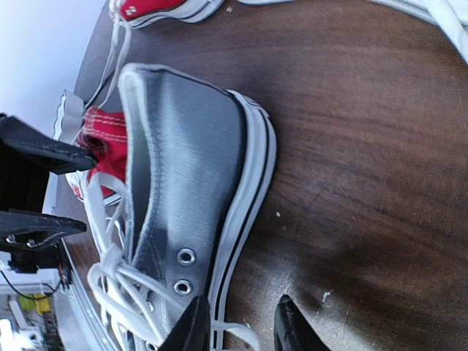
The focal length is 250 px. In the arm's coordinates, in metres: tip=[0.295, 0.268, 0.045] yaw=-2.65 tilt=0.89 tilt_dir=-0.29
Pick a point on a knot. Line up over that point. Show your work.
Knot: pixel (112, 257)
Where the gripper would land: (287, 286)
Gap right in the picture ≈ -0.041 m
Gap up in the picture ≈ 0.019 m
Picture right, in the arm's axes = (cos(yaw), sin(yaw)) = (cos(-2.65), sin(-2.65)) = (-0.882, -0.472)
Picture up, in the arm's axes = (-sin(yaw), cos(yaw)) = (0.472, -0.882)
Move = gap right × picture right + gap up × picture up = -0.041 × (-0.882, -0.472) + 0.019 × (0.472, -0.882) = (0.045, 0.003) m
Goal = tip + move = (0.295, 0.268) + (0.045, 0.003) = (0.340, 0.271) m
Distance to move = √(0.045² + 0.003²) = 0.045 m
Lined up before moving (within 0.02 m)? 0.045 ≥ 0.02, so no
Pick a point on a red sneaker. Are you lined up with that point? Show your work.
Red sneaker: pixel (103, 134)
Where the gripper would land: (287, 286)
Gap right in the picture ≈ -0.082 m
Gap up in the picture ≈ 0.086 m
Picture right, in the arm's axes = (cos(yaw), sin(yaw)) = (cos(-2.65), sin(-2.65)) = (-0.882, -0.472)
Picture up, in the arm's axes = (-sin(yaw), cos(yaw)) = (0.472, -0.882)
Move = gap right × picture right + gap up × picture up = -0.082 × (-0.882, -0.472) + 0.086 × (0.472, -0.882) = (0.113, -0.037) m
Goal = tip + move = (0.295, 0.268) + (0.113, -0.037) = (0.408, 0.231) m
Distance to move = √(0.113² + (-0.037)²) = 0.119 m
Lined up (within 0.02 m)? 0.119 ≥ 0.02, so no
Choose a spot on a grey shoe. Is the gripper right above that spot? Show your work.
Grey shoe: pixel (202, 140)
Where the gripper would land: (287, 286)
Gap right in the picture ≈ -0.011 m
Gap up in the picture ≈ 0.070 m
Picture right, in the arm's axes = (cos(yaw), sin(yaw)) = (cos(-2.65), sin(-2.65)) = (-0.882, -0.472)
Picture up, in the arm's axes = (-sin(yaw), cos(yaw)) = (0.472, -0.882)
Move = gap right × picture right + gap up × picture up = -0.011 × (-0.882, -0.472) + 0.070 × (0.472, -0.882) = (0.043, -0.057) m
Goal = tip + move = (0.295, 0.268) + (0.043, -0.057) = (0.338, 0.211) m
Distance to move = √(0.043² + (-0.057)²) = 0.071 m
Lined up (within 0.02 m)? 0.071 ≥ 0.02, so no
